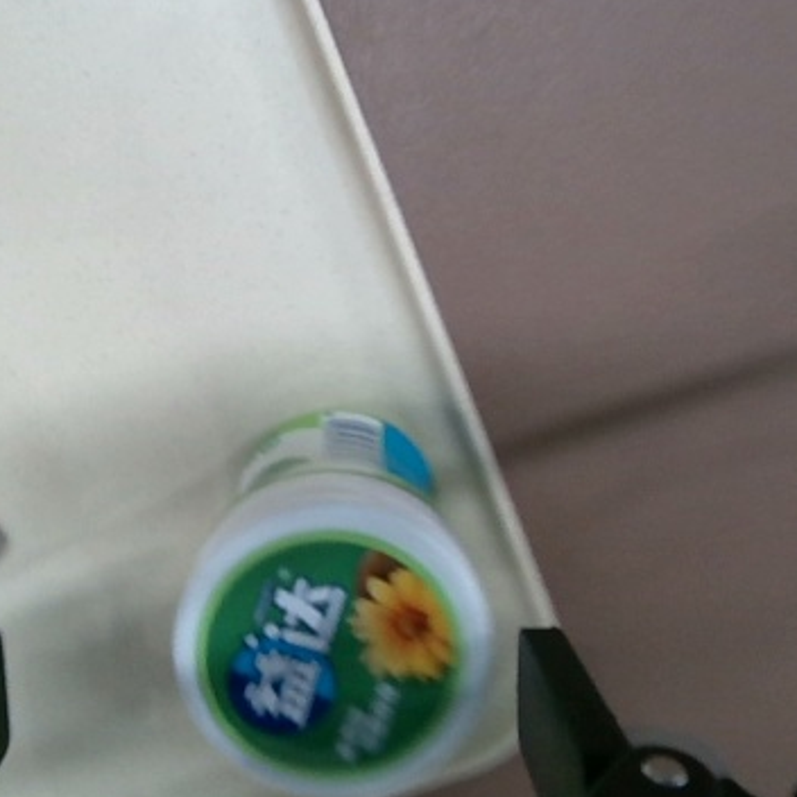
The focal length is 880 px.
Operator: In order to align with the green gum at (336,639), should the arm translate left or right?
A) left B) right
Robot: B)
